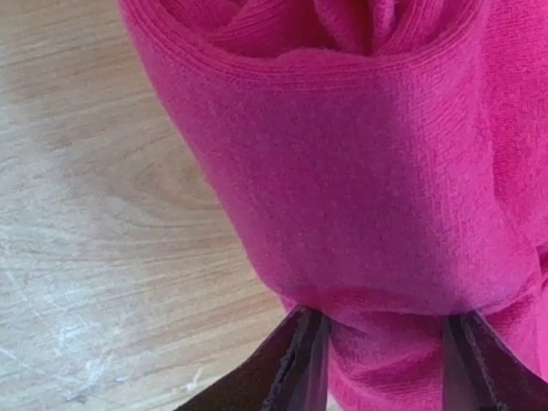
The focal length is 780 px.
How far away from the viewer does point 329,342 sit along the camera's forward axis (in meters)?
0.136

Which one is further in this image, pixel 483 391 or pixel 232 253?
pixel 232 253

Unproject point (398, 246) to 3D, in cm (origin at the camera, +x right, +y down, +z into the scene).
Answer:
(2.1, 0.7, 12.7)

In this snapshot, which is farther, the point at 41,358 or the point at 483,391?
the point at 41,358

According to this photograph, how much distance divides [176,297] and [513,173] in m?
0.075

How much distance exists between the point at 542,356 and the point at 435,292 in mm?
98

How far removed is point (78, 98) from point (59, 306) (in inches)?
1.84

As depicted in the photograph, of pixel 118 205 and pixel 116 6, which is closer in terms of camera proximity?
pixel 116 6

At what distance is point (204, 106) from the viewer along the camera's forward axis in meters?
0.112

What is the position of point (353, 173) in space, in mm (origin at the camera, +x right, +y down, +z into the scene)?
(12, -5, 117)

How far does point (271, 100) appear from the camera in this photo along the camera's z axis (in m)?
0.109

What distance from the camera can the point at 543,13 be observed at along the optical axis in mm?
135

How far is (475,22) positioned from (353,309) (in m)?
0.055

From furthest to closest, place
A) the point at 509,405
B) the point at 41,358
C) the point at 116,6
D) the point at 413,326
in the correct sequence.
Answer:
the point at 41,358 → the point at 413,326 → the point at 116,6 → the point at 509,405

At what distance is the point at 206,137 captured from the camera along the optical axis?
0.383 feet

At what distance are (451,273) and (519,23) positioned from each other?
4.7 cm

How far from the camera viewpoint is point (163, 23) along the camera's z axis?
4.19 inches

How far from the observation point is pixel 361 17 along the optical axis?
108 mm

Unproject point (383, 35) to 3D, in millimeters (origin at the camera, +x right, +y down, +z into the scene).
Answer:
(15, -24, 108)

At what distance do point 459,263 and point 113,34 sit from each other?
0.066 meters

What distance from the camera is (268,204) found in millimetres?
124

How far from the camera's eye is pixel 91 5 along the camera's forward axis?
11.7 cm

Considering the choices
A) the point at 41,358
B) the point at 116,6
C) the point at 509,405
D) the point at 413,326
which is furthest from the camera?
the point at 41,358
